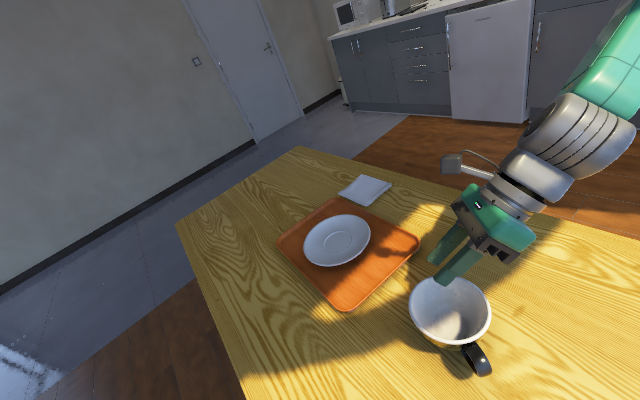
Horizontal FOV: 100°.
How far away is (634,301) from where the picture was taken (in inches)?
14.17

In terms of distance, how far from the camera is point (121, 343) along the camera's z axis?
1678mm

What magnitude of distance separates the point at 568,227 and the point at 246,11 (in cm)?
394.1

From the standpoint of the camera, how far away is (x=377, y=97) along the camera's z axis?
3.02 meters

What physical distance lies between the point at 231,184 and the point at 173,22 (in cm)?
187.0

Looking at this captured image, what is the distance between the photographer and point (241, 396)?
118.0 centimetres

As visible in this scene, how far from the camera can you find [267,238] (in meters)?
0.75

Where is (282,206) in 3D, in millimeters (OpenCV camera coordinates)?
(-118, 20, 850)

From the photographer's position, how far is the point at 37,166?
268.7 centimetres

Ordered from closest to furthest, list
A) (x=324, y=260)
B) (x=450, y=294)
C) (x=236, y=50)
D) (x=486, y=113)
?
(x=450, y=294) → (x=324, y=260) → (x=486, y=113) → (x=236, y=50)

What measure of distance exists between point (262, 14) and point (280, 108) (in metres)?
1.15

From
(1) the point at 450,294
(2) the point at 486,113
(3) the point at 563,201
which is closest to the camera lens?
(1) the point at 450,294

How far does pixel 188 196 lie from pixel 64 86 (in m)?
1.52

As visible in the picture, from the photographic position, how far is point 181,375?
4.464ft

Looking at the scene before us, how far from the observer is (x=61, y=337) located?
1.93 metres

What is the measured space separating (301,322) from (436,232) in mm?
326

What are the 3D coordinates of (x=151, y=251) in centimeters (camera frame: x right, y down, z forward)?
(-153.4, 46.9, 245.8)

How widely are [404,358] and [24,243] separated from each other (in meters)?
4.00

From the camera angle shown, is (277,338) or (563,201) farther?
(563,201)

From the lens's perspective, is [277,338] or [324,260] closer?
[277,338]

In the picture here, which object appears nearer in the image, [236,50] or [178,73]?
[178,73]

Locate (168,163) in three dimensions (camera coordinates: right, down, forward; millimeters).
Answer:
(-1870, -451, 3335)

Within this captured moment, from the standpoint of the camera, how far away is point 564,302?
386 millimetres
